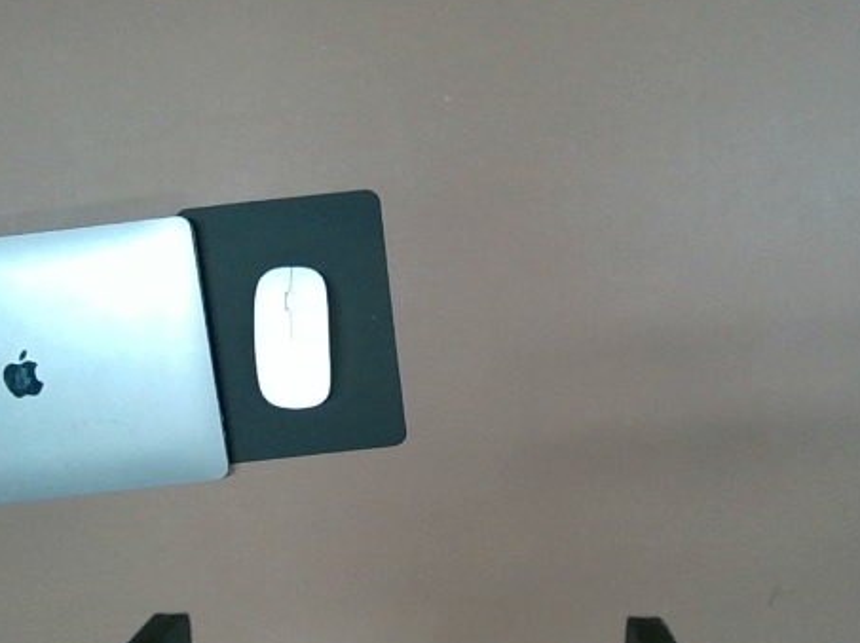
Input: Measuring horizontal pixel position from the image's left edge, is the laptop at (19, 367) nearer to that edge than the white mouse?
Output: yes
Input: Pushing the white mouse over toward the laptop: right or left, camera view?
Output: left
